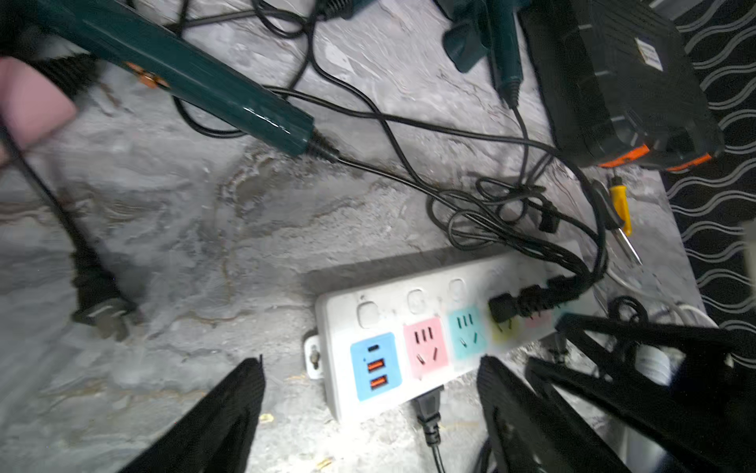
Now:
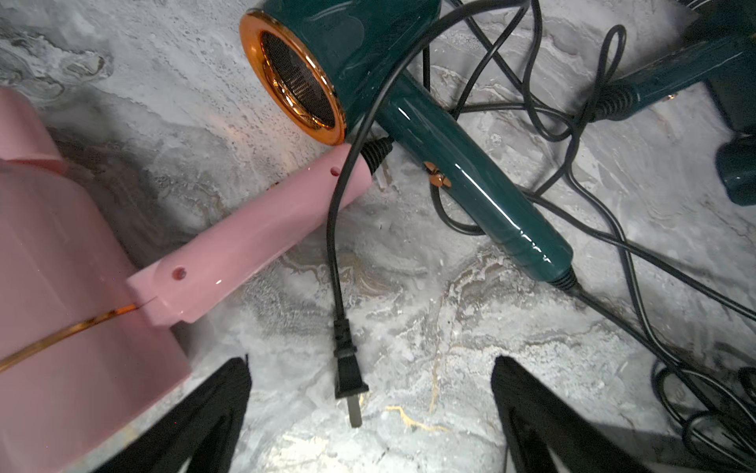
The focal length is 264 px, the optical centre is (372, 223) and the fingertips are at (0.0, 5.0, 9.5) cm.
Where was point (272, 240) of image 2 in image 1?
out of view
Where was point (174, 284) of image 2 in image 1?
out of view
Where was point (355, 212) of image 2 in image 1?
[77, 143]
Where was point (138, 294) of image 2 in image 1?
out of view
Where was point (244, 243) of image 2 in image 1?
out of view
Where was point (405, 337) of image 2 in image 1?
[181, 248]
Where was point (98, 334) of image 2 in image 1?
out of view
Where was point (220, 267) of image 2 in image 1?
out of view
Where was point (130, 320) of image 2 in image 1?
out of view
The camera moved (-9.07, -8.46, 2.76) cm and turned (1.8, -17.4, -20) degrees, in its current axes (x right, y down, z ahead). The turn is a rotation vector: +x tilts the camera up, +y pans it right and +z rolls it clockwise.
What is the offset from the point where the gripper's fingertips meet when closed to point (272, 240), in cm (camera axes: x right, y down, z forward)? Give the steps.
In image 1: out of view, so can't triangulate
Depth by eye ≈ 14.5 cm
Right of the camera = (x - centre x) * depth / focal length = (272 - 372) * 14.5 / 264 = -5.5 cm
Down from the camera = (y - centre y) * depth / focal length = (240 - 223) * 14.5 / 264 = 0.9 cm
Offset = (right, down, depth) - fingertips = (-5.5, 0.9, 14.5) - (0.0, 5.0, 9.5) = (-5.5, -4.1, 5.0) cm
Would closing now pinch that exact spot? no
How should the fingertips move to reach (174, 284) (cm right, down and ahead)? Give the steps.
In image 1: out of view, so can't triangulate
Depth by eye ≈ 12.1 cm
Right of the camera ≈ -9.1 cm
Down from the camera ≈ 2.6 cm
Offset = (right, down, depth) - fingertips = (-9.1, 2.6, 12.1) - (0.0, 5.0, 9.5) = (-9.1, -2.4, 2.6) cm
Would closing now pinch that exact spot? no
